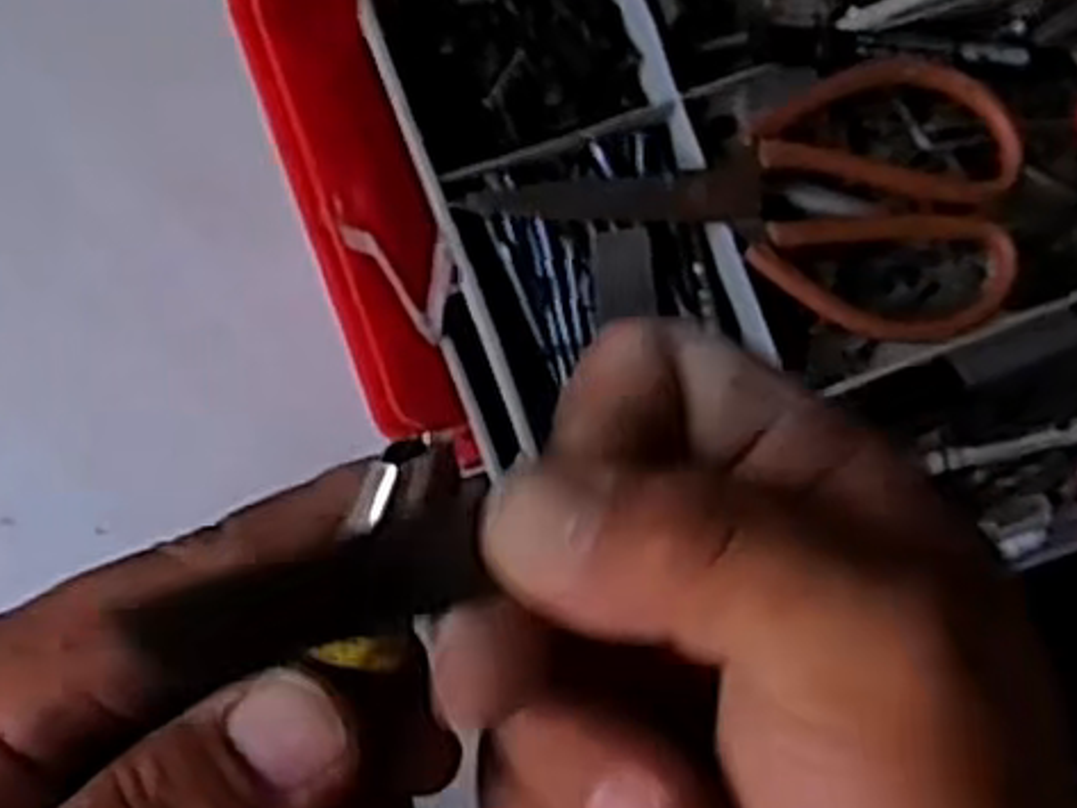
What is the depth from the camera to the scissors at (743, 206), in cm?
55.1
